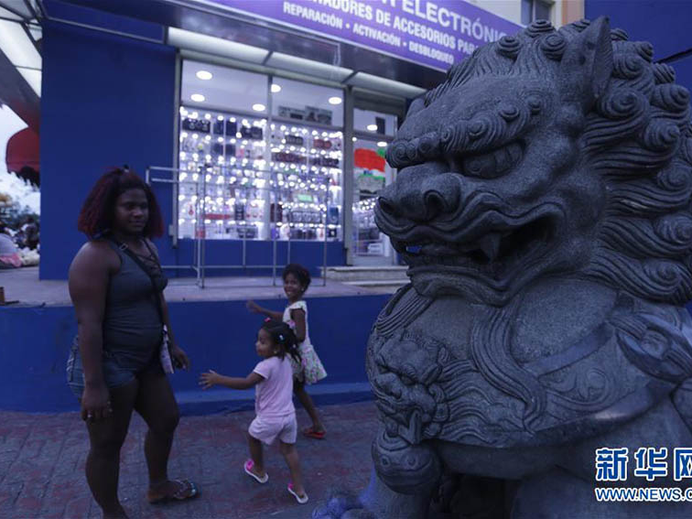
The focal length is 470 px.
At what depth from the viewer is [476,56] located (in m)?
1.43

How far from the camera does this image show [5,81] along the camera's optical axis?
28.5 ft

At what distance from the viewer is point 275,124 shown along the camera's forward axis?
27.0 ft

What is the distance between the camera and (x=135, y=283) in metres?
2.39

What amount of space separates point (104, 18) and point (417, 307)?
721cm

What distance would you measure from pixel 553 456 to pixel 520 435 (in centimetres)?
13

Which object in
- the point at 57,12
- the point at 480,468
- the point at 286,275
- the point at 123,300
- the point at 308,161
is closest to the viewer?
the point at 480,468

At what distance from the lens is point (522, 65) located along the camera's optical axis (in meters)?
1.32

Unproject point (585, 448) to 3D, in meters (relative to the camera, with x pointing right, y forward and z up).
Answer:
(0.57, 1.13, -0.45)

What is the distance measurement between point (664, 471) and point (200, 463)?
302 cm

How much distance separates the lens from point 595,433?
1.10m

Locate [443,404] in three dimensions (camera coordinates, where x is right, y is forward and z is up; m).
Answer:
(0.25, 1.20, -0.37)

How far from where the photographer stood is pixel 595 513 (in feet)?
3.80

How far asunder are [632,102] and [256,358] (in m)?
3.74

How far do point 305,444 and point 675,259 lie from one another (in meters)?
3.13

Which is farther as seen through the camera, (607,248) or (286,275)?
(286,275)

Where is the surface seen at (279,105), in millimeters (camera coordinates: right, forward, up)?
(-1152, 8226, 2667)

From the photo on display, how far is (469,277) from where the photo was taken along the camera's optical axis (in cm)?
128

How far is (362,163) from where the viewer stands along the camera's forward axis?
9112 mm

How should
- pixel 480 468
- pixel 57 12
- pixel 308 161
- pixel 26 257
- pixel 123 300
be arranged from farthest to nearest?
pixel 26 257, pixel 308 161, pixel 57 12, pixel 123 300, pixel 480 468

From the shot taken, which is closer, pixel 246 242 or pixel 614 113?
pixel 614 113

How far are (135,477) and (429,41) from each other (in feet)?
21.0

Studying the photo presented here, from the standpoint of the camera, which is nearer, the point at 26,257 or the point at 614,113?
the point at 614,113
